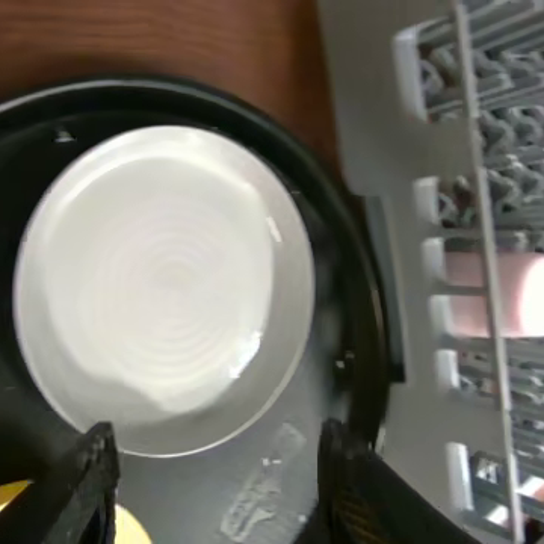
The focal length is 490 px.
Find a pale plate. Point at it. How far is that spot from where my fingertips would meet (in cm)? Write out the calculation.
Where the fingertips would meet: at (216, 446), depth ≈ 9.5 cm
Pale plate: at (165, 287), depth ≈ 29.6 cm
Forward = object depth - fingertip depth = 29.6 - 9.5 = 20.1 cm
Right of the fingertips ≈ -3.3 cm
Down from the fingertips ≈ -2.5 cm
Total distance = √(forward² + right² + down²) = √(20.1² + (-3.3)² + (-2.5)²) = 20.5 cm
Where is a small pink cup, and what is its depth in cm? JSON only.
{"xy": [508, 292], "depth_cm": 32.7}
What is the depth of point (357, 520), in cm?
7.1
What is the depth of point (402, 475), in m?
0.393
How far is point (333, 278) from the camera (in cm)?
36.9
